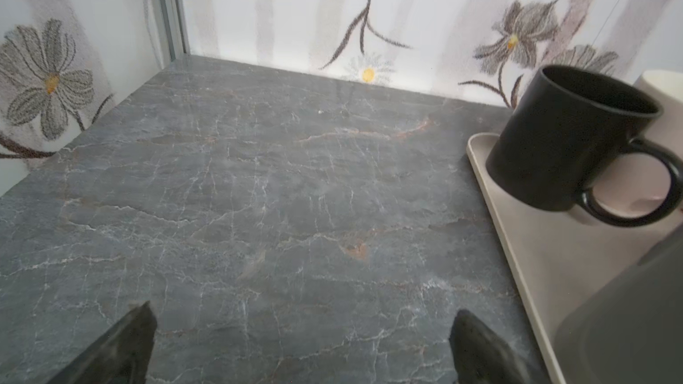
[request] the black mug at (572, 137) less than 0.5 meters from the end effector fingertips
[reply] yes
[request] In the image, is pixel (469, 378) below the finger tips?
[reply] yes
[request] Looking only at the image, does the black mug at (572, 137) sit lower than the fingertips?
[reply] no
